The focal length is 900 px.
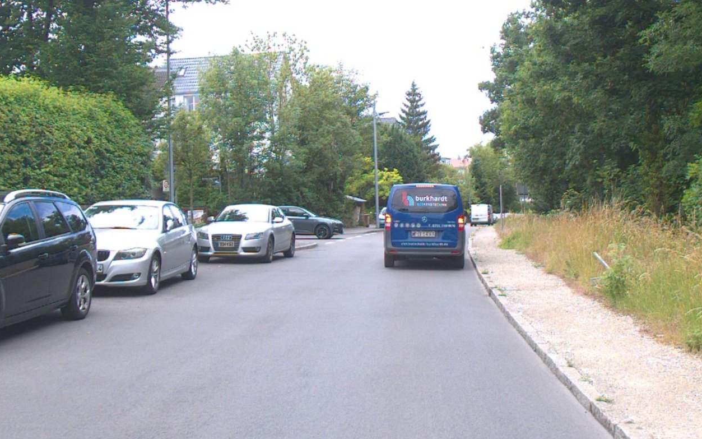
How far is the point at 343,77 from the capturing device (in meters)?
60.2

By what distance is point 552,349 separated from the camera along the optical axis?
904cm

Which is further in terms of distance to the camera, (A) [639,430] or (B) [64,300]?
(B) [64,300]

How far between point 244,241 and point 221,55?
104ft

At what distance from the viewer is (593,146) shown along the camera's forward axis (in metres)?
33.0

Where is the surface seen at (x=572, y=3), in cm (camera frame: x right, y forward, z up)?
(637, 2576, 592)

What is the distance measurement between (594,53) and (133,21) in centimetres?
1364

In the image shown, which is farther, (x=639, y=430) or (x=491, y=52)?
(x=491, y=52)

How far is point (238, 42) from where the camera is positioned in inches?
2101

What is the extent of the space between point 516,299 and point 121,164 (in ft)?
40.6

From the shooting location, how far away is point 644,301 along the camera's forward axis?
1085 centimetres

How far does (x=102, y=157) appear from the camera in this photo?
846 inches

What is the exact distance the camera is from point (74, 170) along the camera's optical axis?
777 inches

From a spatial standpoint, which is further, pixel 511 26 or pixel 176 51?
pixel 511 26

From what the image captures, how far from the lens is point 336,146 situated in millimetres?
53806

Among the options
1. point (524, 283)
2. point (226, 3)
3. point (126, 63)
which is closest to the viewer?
point (524, 283)

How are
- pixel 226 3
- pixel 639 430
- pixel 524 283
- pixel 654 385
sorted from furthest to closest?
1. pixel 226 3
2. pixel 524 283
3. pixel 654 385
4. pixel 639 430

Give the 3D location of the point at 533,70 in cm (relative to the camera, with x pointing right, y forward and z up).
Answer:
(721, 3539, 560)

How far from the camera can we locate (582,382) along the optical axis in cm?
738

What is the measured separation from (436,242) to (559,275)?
358 cm

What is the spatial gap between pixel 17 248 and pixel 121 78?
1548 cm

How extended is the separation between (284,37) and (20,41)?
28.0 m

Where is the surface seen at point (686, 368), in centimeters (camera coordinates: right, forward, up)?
(295, 787, -125)
